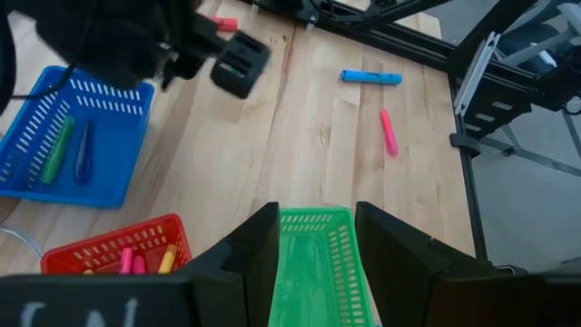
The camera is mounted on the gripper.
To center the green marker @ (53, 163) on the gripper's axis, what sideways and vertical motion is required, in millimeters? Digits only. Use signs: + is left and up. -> (276, -51)
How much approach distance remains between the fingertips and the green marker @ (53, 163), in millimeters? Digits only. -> 205
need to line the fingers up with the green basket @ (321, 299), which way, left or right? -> right
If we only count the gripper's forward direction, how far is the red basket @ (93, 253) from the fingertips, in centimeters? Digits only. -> 13.3
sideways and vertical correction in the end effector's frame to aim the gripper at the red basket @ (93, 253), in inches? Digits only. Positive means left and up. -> (7.8, -4.6)
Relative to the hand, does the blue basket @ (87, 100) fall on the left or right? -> left
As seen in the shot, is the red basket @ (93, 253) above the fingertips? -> no
